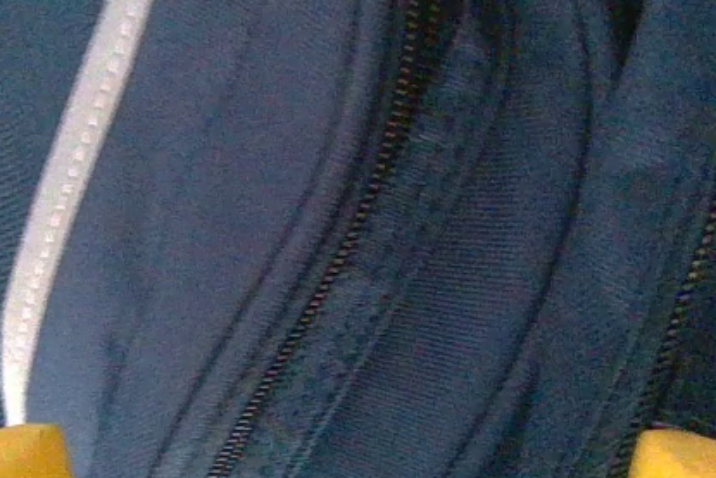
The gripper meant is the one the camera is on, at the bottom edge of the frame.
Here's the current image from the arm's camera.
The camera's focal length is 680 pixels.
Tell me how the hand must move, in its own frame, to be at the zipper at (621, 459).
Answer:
Right by 4.1cm; down by 0.6cm; forward by 0.6cm
